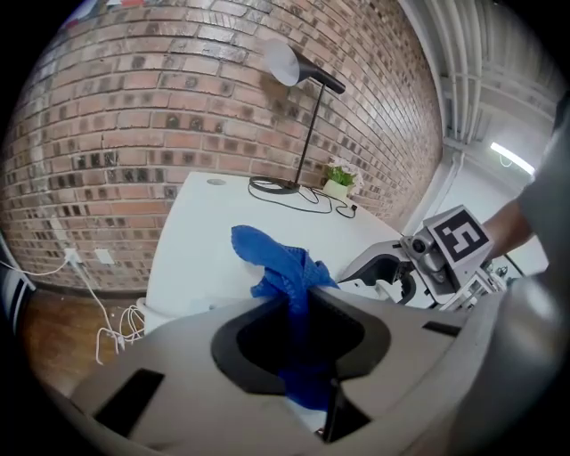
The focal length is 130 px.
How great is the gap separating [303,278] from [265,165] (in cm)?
50.0

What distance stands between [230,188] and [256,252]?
0.322m

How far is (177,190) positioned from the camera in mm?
375

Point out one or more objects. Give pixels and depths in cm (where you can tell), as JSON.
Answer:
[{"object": "lamp", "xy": [298, 67]}, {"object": "cloth", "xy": [283, 267], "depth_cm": 10.0}, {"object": "brick wall", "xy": [134, 116]}]

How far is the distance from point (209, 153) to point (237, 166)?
0.107m

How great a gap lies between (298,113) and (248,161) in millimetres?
273

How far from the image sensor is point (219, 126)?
1.125ft

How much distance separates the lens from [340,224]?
1.292ft

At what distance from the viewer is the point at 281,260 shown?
10.2cm

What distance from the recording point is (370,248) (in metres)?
0.181

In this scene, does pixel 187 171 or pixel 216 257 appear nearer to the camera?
pixel 216 257

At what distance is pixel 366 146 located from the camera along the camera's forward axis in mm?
704

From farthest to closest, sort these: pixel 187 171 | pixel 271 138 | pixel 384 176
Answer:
pixel 384 176, pixel 271 138, pixel 187 171

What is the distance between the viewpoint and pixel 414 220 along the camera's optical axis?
2.457 metres

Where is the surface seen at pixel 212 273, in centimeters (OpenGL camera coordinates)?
(-10.0, -6.2, -13.9)

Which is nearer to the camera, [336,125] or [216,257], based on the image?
[216,257]

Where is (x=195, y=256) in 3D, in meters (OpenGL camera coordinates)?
(-0.131, -0.045, -0.146)

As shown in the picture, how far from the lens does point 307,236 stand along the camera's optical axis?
28.0cm
